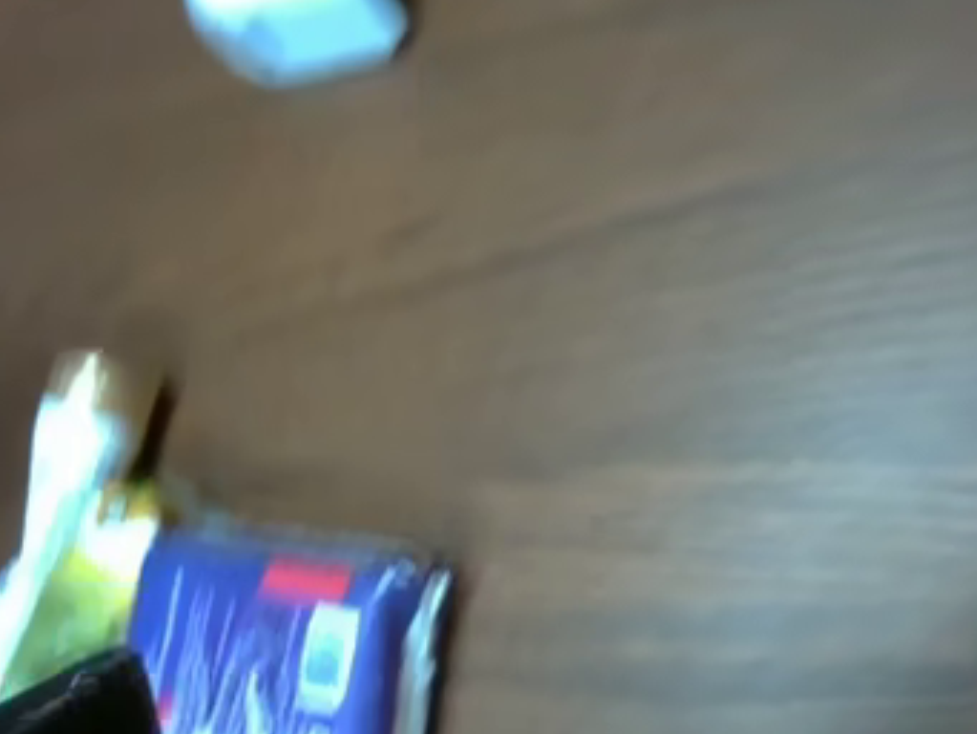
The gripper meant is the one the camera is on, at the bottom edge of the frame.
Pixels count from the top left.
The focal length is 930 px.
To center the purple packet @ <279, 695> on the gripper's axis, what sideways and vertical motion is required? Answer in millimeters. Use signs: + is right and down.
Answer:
-120, 184
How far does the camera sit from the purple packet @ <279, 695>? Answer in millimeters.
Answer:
343
